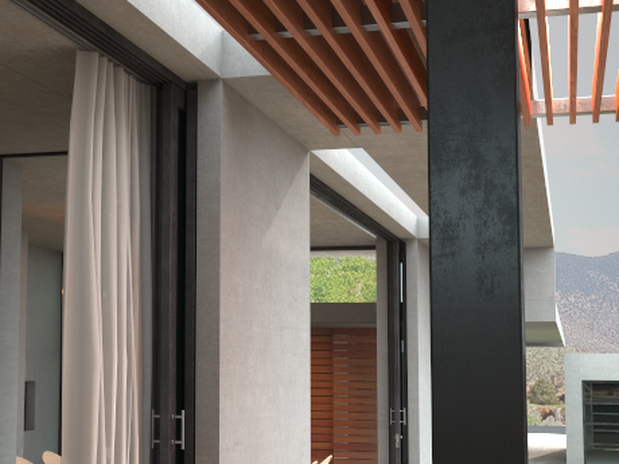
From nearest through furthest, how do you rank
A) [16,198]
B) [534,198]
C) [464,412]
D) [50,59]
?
[464,412] < [50,59] < [16,198] < [534,198]

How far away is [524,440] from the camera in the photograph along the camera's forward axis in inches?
65.5

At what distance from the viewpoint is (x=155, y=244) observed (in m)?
6.05

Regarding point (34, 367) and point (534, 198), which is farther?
point (34, 367)

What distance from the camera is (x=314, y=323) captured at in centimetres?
1645

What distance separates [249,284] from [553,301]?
30.2ft

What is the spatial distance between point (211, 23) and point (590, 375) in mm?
25773

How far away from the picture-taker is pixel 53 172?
903 cm

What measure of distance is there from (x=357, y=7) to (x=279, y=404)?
3.23m

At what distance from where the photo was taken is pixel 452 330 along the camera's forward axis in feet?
5.57

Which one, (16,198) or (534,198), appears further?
(534,198)

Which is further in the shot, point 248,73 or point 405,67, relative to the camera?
point 248,73

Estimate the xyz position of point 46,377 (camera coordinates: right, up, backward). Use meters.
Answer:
(-3.42, -1.90, -15.21)

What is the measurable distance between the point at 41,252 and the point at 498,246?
13957mm

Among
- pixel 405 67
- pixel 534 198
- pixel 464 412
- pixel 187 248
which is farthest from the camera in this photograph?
pixel 534 198

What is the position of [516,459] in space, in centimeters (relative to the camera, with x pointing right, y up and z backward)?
(28, -31, -166)

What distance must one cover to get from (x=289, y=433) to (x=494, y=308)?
583cm

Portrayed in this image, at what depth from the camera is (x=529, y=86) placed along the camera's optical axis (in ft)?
20.9

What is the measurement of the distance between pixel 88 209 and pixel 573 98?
2335 millimetres

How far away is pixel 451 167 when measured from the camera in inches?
67.8

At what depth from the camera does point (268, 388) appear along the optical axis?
688 cm

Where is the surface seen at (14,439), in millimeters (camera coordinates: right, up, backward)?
(-2119, -1494, -8374)

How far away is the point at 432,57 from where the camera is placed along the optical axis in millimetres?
1744
